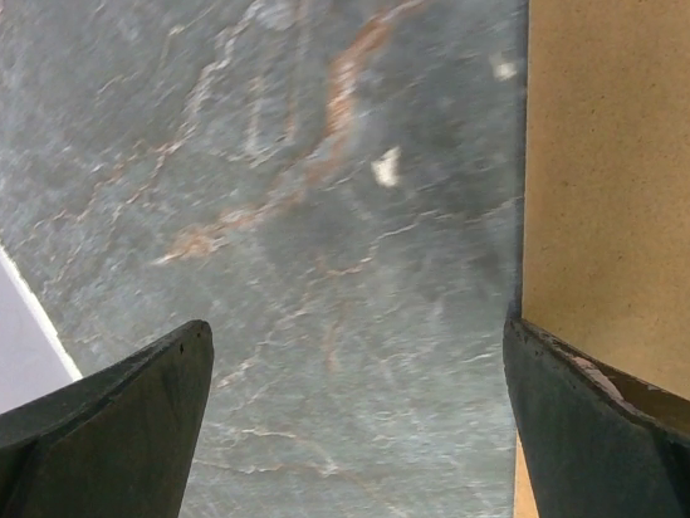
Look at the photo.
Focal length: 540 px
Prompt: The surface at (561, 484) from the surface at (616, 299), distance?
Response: 4.8 cm

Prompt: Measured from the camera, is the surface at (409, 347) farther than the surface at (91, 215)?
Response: nope

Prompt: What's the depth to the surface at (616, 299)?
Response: 13.0 cm

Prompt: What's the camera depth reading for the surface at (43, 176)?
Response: 20.4 cm

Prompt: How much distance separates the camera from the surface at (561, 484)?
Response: 10.6 cm

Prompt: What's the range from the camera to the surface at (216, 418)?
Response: 22.8 cm

